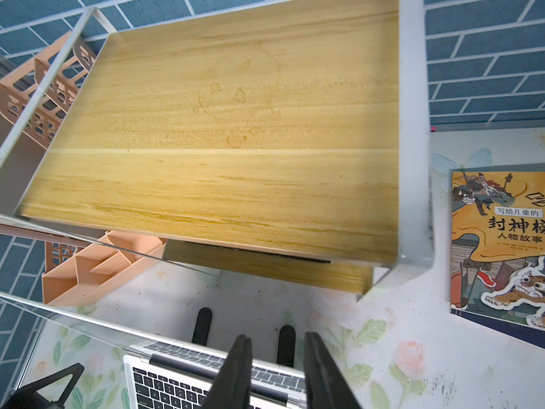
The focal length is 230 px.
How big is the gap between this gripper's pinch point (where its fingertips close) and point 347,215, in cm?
6.9

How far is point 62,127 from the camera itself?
21.4 cm

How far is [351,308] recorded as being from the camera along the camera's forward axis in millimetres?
408

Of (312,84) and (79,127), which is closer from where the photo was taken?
(312,84)

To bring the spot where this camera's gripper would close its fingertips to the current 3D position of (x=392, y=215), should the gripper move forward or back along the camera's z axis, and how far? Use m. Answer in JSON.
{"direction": "forward", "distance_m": 0.023}

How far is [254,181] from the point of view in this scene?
0.14m

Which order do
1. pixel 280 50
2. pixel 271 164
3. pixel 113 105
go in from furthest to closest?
pixel 113 105
pixel 280 50
pixel 271 164

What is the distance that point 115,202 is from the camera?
6.46 inches

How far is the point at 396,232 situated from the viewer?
114mm

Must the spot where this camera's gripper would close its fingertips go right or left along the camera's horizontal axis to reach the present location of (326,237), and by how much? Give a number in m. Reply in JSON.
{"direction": "right", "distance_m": 0.028}

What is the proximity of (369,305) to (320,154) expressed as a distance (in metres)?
0.36

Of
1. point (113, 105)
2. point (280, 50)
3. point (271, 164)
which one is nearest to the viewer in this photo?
point (271, 164)

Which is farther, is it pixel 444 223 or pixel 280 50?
pixel 444 223

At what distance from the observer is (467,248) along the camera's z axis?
15.38 inches

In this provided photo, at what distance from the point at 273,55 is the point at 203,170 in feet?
0.33

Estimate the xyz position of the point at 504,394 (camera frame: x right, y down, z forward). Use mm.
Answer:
(332, 253, 323)

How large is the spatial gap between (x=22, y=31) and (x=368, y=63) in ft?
2.07

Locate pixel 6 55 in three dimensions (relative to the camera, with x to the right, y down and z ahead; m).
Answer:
(-0.547, -0.285, 0.478)

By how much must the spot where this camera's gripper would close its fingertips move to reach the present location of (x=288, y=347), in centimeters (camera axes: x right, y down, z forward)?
(2.8, 18.1, 30.3)

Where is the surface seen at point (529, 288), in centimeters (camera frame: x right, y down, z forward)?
(38.8, 11.7, 34.5)

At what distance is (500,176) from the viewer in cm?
41.7

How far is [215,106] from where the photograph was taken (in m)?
0.17

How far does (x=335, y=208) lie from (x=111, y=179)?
0.541ft

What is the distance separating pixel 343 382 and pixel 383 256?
0.204ft

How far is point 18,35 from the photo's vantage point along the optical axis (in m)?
0.44

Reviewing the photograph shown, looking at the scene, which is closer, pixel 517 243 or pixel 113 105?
pixel 113 105

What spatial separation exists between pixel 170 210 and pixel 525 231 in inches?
20.70
